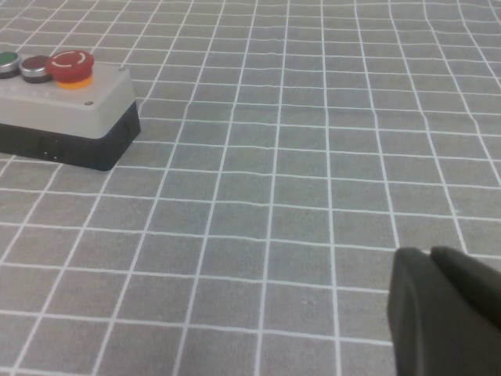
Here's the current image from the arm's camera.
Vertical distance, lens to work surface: 266 millimetres
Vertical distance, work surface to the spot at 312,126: 0 millimetres
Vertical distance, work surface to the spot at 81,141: 30 millimetres
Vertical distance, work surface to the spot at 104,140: 31 millimetres
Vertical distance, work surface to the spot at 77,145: 25 millimetres
